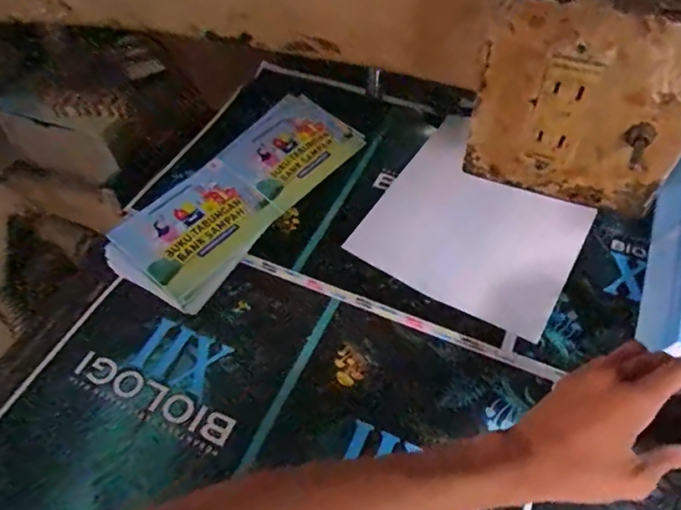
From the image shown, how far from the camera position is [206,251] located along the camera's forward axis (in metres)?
0.53

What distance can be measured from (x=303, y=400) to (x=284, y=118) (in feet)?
1.11

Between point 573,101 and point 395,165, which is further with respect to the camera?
point 395,165

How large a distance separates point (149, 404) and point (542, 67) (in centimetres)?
40.4

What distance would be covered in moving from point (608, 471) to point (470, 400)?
0.426ft

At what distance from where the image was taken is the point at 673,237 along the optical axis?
1.611ft

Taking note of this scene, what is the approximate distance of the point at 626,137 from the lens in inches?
11.38

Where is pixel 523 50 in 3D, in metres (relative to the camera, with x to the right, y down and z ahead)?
(0.100, -0.112, 0.279)

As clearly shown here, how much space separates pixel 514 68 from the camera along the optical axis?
28.9cm

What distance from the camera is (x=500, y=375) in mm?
457

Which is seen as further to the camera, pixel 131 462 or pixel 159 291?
pixel 159 291

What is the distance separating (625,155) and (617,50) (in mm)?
65

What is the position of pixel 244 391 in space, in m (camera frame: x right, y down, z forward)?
(-0.086, 0.122, 0.455)

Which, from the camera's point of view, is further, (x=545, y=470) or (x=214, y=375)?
(x=214, y=375)

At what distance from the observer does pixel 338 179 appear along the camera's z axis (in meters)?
0.60

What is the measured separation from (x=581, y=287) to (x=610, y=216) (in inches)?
3.91

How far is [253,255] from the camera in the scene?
535 millimetres

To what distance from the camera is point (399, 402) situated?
446mm

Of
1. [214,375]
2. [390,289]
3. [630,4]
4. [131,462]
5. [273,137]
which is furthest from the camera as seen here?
[273,137]

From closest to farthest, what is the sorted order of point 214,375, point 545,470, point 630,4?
point 630,4 < point 545,470 < point 214,375

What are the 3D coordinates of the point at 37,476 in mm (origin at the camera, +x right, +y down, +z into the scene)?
(-245, 180, 411)

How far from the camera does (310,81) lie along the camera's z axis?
63.3cm

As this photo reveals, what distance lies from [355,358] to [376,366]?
0.02m
